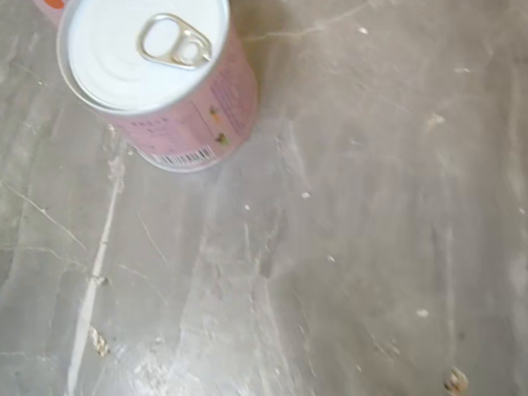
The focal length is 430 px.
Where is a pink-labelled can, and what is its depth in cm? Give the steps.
Position in the image: (154, 65)
Edge pixels: (73, 91), (237, 36)
Size in pixels = √((237 − 73)² + (91 − 36)²) = 173 px
Real size ≈ 7.3 cm
Depth = focal length × real size ÷ size in pixels = 430 × 7.3 ÷ 173 = 18.1 cm
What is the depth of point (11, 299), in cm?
23.2
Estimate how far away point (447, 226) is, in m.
0.20
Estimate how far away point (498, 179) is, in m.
0.20
